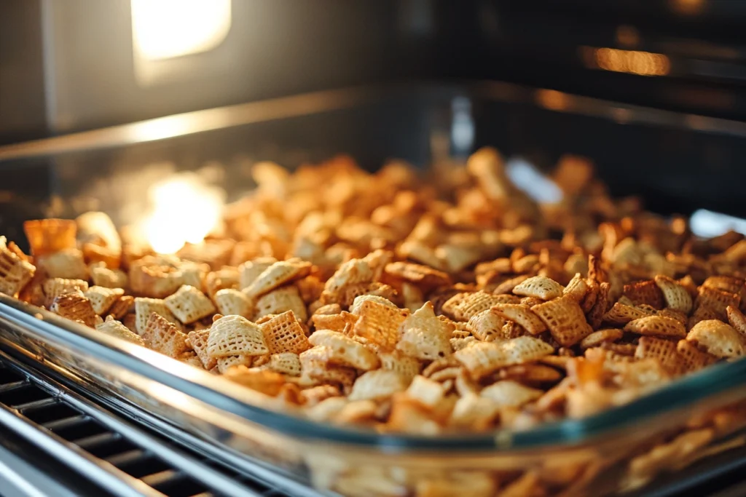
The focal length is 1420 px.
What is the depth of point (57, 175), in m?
0.547
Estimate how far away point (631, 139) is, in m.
0.617
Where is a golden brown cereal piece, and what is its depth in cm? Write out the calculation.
Location: (500, 354)
Endpoints: (459, 362), (551, 346)
Size in pixels = √((551 - 459)² + (362 - 346)²) = 93 px
Real size ≈ 2.6 cm
Depth = focal length · real size / size in pixels = 1420 · 2.6 / 93 = 39.7 cm
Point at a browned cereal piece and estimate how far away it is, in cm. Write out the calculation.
Location: (344, 350)
Endpoints: (311, 335), (377, 366)
Size in pixels = √((377 - 311)² + (366 - 335)²) = 73 px
Real size ≈ 2.1 cm
Depth = focal length · real size / size in pixels = 1420 · 2.1 / 73 = 40.8 cm
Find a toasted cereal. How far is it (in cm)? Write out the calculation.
Location: (656, 327)
Endpoints: (624, 324), (685, 329)
Size in pixels = √((685 - 624)² + (329 - 324)²) = 61 px
Real size ≈ 1.8 cm
Depth = focal length · real size / size in pixels = 1420 · 1.8 / 61 = 41.9 cm
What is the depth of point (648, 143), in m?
0.609
